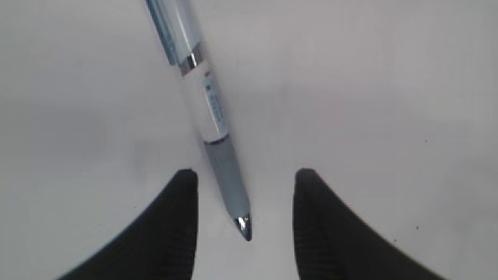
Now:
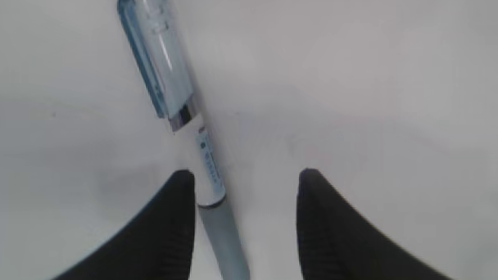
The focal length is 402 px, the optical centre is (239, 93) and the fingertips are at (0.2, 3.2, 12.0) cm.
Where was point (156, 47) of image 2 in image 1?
[167, 1]
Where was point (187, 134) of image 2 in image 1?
[195, 77]
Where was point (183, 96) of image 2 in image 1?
[191, 44]
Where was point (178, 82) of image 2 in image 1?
[187, 32]
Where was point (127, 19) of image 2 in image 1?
out of view
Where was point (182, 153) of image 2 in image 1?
[190, 95]
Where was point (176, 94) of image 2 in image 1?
[185, 43]
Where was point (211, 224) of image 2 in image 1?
[215, 159]
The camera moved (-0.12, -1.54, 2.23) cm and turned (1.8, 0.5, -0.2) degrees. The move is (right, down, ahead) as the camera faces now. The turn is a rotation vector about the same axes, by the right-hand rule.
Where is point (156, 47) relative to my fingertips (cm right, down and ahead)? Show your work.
In image 1: (167, 1)
Lens distortion: small
With the camera's turn undone = (167, 1) rotated by (-1.8, -0.5, 0.2) degrees = (164, 14)
Parallax in y = 14 - 47 = -33 px
Pixels from centre = 14 - 93 = -79 px
Depth = (focal length × move down - pixels from centre × move ahead) / parallax = (402 × (-1.54) - (-79) × 2.23) / (-33) = (-619.08 - (-176.17)) / (-33) = -442.91 / (-33) = 13.4 cm
Right of the camera = (x - centre x) × depth / focal length = (156 - 239) × 13.4 / 402 = -2.8 cm
Down from the camera = (y - centre y) × depth / focal length = (47 - 93) × 13.4 / 402 = -1.5 cm
From the fingertips = (right, down, depth) - fingertips = (-2.8, -1.5, 13.4) - (0.2, 3.2, 12.0) = (-3.0, -4.7, 1.4) cm
Between the fingers? no
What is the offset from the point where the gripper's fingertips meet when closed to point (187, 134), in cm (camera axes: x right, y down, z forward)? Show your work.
In image 1: (195, 77)
Lens distortion: small
With the camera's turn undone = (195, 77) rotated by (-1.8, -0.5, 0.2) degrees = (192, 89)
Parallax in y = 89 - 134 = -45 px
Pixels from centre = 89 - 93 = -4 px
Depth = (focal length × move down - pixels from centre × move ahead) / parallax = (402 × (-1.54) - (-4) × 2.23) / (-45) = (-619.08 - (-8.92)) / (-45) = -610.16 / (-45) = 13.6 cm
Right of the camera = (x - centre x) × depth / focal length = (187 - 239) × 13.6 / 402 = -1.8 cm
Down from the camera = (y - centre y) × depth / focal length = (134 - 93) × 13.6 / 402 = 1.4 cm
From the fingertips = (right, down, depth) - fingertips = (-1.8, 1.4, 13.6) - (0.2, 3.2, 12.0) = (-2.0, -1.8, 1.6) cm
Between the fingers? no
